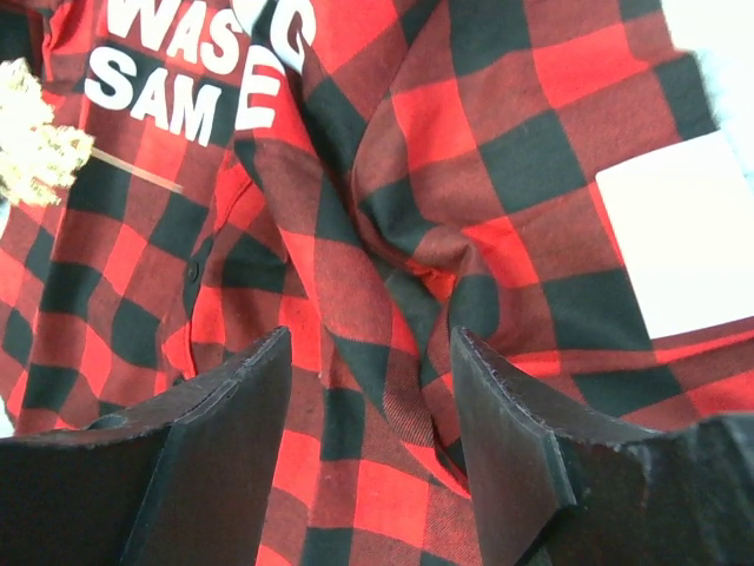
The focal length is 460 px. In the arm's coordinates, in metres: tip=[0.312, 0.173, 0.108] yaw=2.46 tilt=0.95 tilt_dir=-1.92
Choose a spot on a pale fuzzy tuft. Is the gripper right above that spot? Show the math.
Pale fuzzy tuft: at (31, 147)
Going straight down, the gripper lands at: (430, 323)
Gap right in the picture ~ -0.088 m
Gap up in the picture ~ 0.058 m
Picture right, in the arm's axes = (cos(yaw), sin(yaw)) = (cos(2.46), sin(2.46)) = (-0.777, 0.630)
Picture up, in the arm's axes = (-sin(yaw), cos(yaw)) = (-0.630, -0.777)
Move = gap right * picture right + gap up * picture up = -0.088 * (-0.777, 0.630) + 0.058 * (-0.630, -0.777) = (0.032, -0.101) m
Target = tip + move = (0.312, 0.173) + (0.032, -0.101) = (0.344, 0.072) m
Distance to move = sqrt(0.032**2 + (-0.101)**2) = 0.106 m
Lined up (within 0.02 m)? 0.106 >= 0.02, so no
